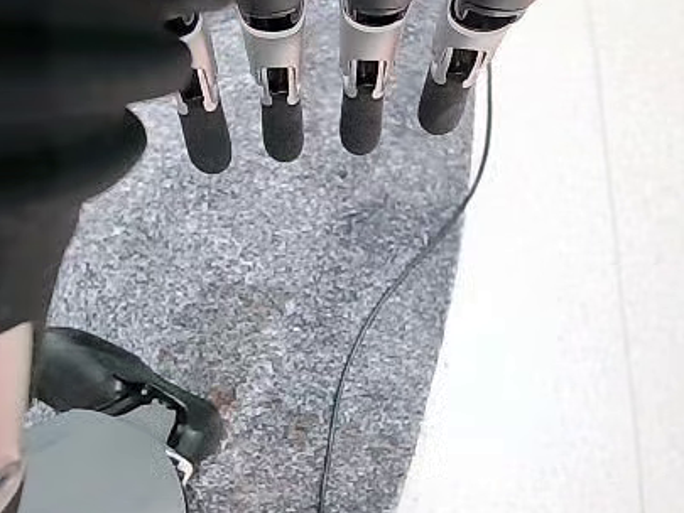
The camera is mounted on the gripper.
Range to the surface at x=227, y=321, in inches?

21.2 in or so.

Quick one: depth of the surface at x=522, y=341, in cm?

Somewhere near 63.2 cm.

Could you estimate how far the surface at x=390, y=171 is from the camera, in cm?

Looks like 61.7 cm.

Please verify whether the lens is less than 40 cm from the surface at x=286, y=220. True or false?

False.

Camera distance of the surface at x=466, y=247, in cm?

I'd say 63.5 cm.

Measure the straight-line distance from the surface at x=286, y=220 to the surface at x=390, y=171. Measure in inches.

I get 5.4 in.

